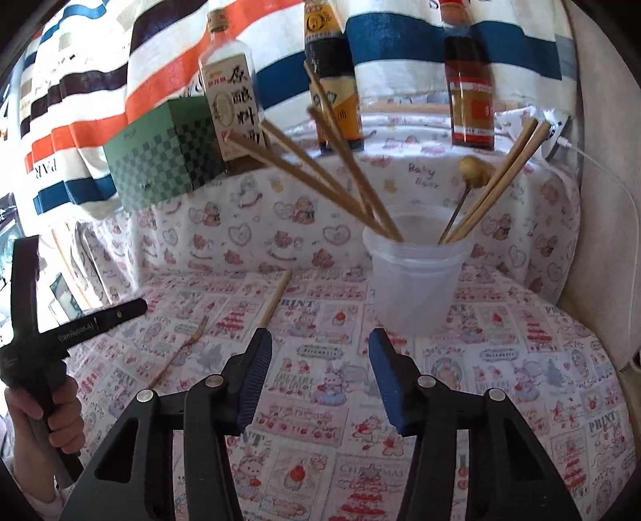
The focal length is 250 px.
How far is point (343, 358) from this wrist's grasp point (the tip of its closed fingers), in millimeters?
97

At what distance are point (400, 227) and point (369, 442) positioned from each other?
196 millimetres

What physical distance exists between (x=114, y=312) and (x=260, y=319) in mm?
163

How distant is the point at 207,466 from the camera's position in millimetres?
39

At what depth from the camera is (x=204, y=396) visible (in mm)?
64

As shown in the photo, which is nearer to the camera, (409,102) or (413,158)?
(413,158)

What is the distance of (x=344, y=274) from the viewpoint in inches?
12.81

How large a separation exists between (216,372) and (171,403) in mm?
169

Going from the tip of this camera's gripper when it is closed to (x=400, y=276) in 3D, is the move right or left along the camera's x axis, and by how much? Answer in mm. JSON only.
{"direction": "right", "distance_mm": 60}

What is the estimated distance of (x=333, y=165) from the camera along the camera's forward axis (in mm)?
258

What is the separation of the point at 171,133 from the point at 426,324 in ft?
1.166

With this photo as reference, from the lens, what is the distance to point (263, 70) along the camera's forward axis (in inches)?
9.87

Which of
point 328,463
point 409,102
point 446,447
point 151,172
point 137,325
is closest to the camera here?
point 446,447

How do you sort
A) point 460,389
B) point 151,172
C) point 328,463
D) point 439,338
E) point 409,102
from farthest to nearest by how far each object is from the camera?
point 409,102 > point 151,172 > point 439,338 > point 460,389 > point 328,463

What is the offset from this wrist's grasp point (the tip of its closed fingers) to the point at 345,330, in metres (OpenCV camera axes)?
(0.024, 0.025, 0.113)

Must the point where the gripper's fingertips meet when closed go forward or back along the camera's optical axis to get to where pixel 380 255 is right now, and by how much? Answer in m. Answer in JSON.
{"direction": "forward", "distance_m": 0.053}

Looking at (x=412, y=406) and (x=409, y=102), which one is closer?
(x=412, y=406)

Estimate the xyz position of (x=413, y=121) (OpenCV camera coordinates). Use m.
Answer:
(0.143, -0.230, 0.310)

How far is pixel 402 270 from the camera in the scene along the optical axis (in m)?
0.177

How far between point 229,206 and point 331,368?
0.779ft

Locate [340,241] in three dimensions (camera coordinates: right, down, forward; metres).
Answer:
(0.025, -0.037, 0.312)

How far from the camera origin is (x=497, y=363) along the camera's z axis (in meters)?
0.169

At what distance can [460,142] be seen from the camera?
25.2 centimetres

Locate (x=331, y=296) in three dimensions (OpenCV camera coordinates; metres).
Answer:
(0.013, 0.031, 0.291)

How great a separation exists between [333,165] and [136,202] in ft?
1.009

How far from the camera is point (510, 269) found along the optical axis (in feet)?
0.886

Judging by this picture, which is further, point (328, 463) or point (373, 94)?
point (373, 94)
